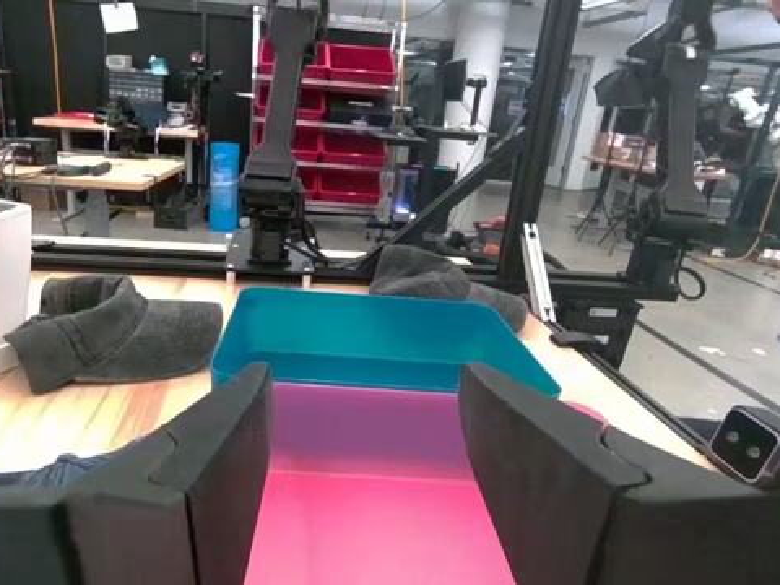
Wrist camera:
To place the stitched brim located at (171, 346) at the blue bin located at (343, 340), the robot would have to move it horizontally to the right in the image.
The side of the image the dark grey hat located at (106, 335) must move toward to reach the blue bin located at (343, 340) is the right.
